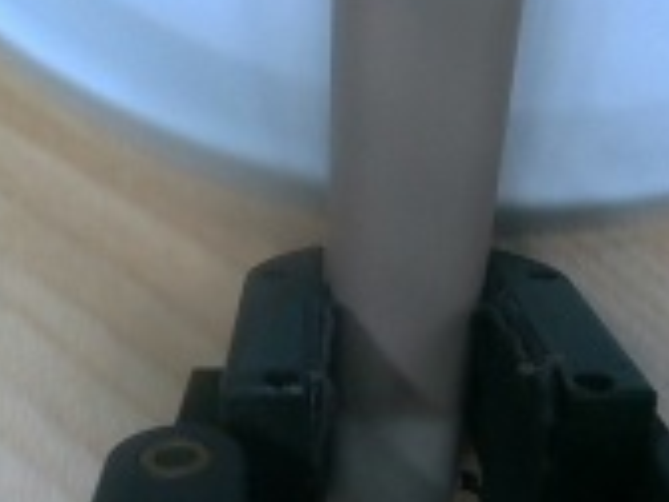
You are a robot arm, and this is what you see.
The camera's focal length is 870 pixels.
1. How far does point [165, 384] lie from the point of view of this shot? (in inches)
4.3 in.
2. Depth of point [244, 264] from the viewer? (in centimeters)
11.4 cm.
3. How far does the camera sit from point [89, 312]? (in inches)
4.4 in.
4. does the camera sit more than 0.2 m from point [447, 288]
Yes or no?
No.
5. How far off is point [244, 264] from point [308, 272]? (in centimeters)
1.7 cm.
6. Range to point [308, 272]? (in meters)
0.099 m.
